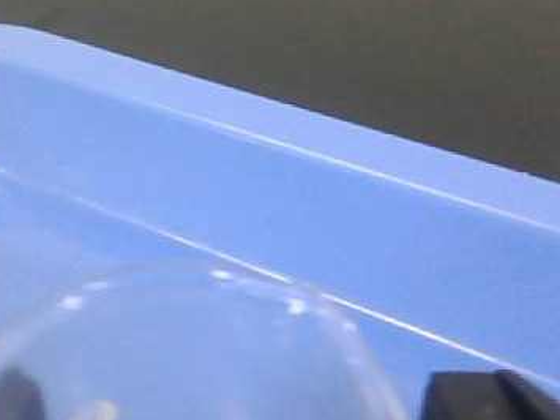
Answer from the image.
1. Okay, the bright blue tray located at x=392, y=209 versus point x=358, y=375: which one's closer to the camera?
point x=358, y=375
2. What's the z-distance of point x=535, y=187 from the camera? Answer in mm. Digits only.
167
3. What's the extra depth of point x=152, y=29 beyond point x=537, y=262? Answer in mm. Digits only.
106
